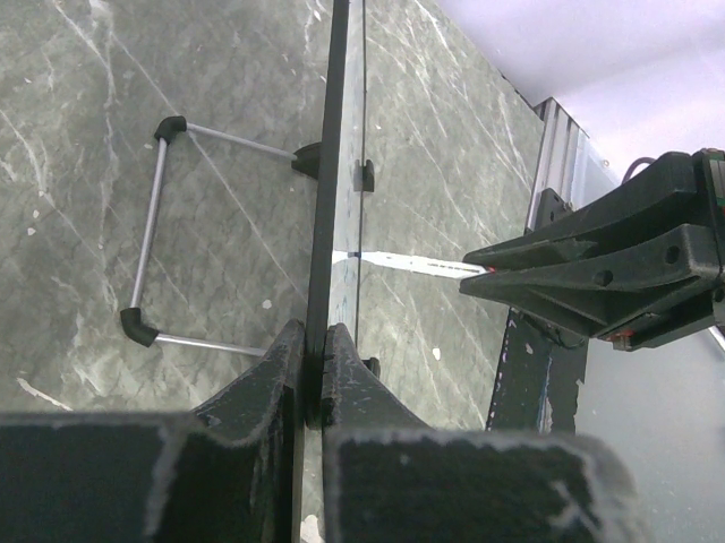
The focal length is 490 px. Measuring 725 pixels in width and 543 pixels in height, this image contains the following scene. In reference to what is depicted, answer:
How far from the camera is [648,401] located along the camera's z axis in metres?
0.61

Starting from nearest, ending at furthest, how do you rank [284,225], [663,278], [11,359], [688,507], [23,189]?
[663,278]
[11,359]
[23,189]
[284,225]
[688,507]

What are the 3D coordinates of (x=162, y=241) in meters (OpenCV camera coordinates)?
(-0.125, -0.019, 0.300)

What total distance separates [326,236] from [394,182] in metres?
0.33

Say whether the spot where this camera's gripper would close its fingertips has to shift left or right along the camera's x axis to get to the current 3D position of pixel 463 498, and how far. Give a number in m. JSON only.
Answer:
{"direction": "right", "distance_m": 0.020}

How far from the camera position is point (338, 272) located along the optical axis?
155 millimetres

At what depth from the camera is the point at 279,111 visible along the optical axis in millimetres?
395

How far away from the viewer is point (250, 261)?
0.33m

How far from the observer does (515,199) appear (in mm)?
574

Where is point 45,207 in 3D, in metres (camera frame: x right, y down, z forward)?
(-0.178, -0.036, 0.265)

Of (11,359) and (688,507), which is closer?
(11,359)

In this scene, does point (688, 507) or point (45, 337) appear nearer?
point (45, 337)

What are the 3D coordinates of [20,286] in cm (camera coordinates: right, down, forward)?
(-17.9, 0.8, 24.6)

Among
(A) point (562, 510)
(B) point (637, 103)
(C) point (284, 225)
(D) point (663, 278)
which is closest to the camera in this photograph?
(A) point (562, 510)

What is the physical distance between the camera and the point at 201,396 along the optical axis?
0.29m

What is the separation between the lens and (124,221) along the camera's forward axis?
29.0 cm

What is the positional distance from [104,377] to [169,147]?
156 mm

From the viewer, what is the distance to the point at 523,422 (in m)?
0.45

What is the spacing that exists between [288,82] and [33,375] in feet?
0.96

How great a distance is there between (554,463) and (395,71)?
528mm

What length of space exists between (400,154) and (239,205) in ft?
0.63

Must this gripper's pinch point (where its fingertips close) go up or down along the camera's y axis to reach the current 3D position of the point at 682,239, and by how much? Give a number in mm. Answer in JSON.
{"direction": "up", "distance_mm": 32}

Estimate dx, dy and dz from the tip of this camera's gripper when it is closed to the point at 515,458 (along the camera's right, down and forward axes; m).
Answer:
(0.024, -0.006, -0.115)

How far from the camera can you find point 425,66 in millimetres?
550

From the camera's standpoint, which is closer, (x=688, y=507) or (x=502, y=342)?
(x=502, y=342)

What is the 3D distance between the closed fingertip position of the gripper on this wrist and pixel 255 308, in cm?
18.6

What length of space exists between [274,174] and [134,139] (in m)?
0.10
